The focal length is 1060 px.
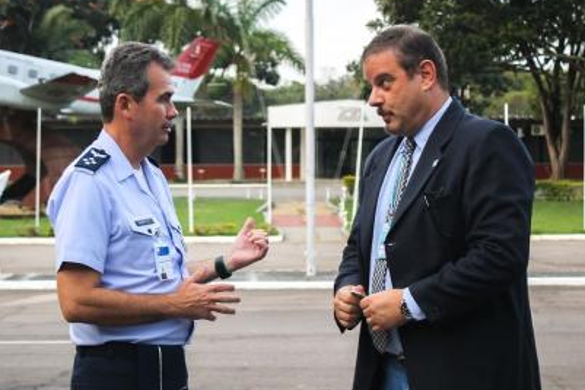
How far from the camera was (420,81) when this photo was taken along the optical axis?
360 cm

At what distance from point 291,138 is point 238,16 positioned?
968cm

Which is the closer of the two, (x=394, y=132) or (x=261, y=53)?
(x=394, y=132)

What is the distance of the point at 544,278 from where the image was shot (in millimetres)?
16914

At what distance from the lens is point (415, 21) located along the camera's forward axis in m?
43.7

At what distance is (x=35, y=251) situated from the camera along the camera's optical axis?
77.9 ft

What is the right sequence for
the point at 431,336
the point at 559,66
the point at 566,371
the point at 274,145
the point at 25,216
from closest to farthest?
the point at 431,336
the point at 566,371
the point at 25,216
the point at 559,66
the point at 274,145

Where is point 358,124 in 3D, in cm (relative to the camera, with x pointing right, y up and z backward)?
(341, 363, -5534)

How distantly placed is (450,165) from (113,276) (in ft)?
3.84

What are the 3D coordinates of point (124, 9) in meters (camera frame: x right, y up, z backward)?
(-7.98, 8.81, -50.53)

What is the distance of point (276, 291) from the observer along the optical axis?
643 inches

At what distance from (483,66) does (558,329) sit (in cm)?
3122

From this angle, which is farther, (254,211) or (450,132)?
(254,211)

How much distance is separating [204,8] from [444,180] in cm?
4778

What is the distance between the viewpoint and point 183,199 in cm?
4555

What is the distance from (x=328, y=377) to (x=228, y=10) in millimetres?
43385

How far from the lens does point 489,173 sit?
11.1 feet

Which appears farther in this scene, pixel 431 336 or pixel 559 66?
pixel 559 66

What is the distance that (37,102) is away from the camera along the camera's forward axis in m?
36.4

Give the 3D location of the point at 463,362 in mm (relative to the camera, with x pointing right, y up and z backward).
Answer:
(544, -535, -3402)

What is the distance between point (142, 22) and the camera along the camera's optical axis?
49.2m

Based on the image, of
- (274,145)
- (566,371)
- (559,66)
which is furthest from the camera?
(274,145)

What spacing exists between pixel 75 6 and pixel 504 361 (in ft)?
258
